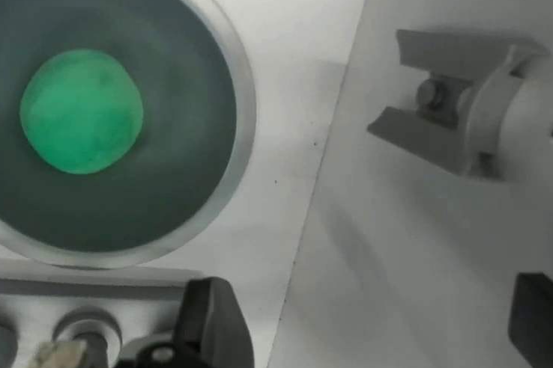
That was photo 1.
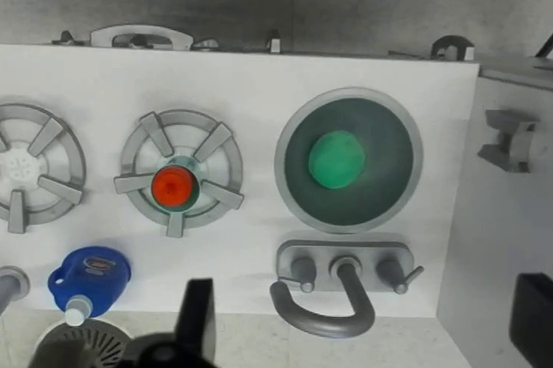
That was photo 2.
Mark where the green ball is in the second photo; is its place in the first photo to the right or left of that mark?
left
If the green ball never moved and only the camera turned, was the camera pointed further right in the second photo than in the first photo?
no
